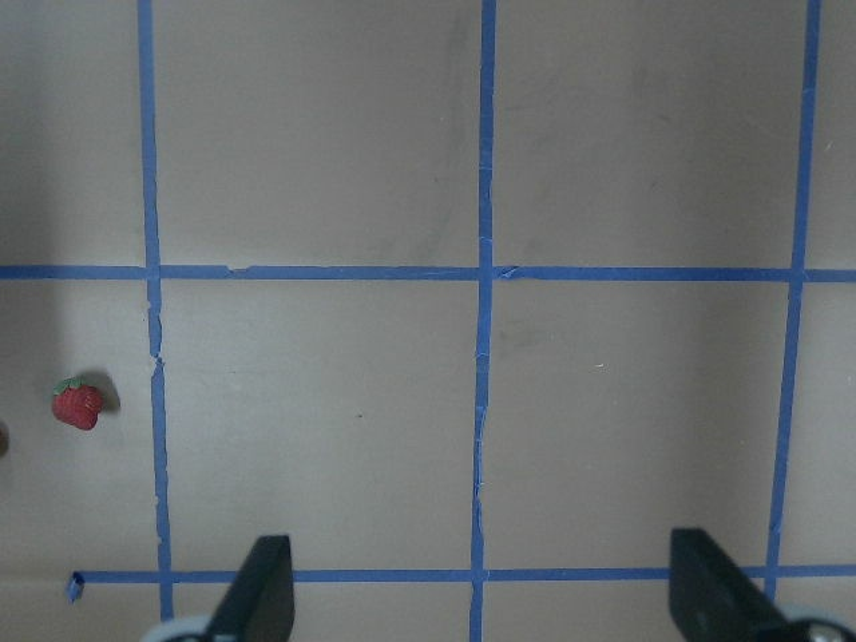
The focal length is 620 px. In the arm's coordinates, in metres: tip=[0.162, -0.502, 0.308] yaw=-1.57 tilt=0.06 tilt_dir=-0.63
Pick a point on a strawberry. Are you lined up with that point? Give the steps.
Strawberry: at (78, 401)
Going straight down, the gripper lands at: (436, 377)
Gap right in the picture: about -0.251 m
Gap up in the picture: about -0.008 m
Picture right, in the arm's axes = (cos(yaw), sin(yaw)) = (cos(-1.57), sin(-1.57)) = (0.001, -1.000)
Picture up, in the arm's axes = (-sin(yaw), cos(yaw)) = (1.000, 0.001)
Move = gap right * picture right + gap up * picture up = -0.251 * (0.001, -1.000) + (-0.008) * (1.000, 0.001) = (-0.008, 0.251) m
Target = tip + move = (0.162, -0.502) + (-0.008, 0.251) = (0.154, -0.251) m
Distance to move = sqrt((-0.008)^2 + 0.251^2) = 0.251 m
Lined up (within 0.02 m)? 0.251 >= 0.02, so no
